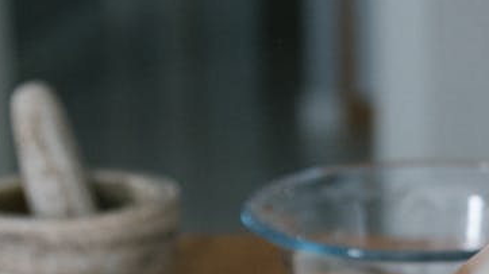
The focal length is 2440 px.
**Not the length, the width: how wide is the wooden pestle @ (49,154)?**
Approx. 1.1 inches

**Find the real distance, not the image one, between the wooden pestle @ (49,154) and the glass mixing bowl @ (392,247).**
Approx. 6.6 inches

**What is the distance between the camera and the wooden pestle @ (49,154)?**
Approx. 45.0 inches

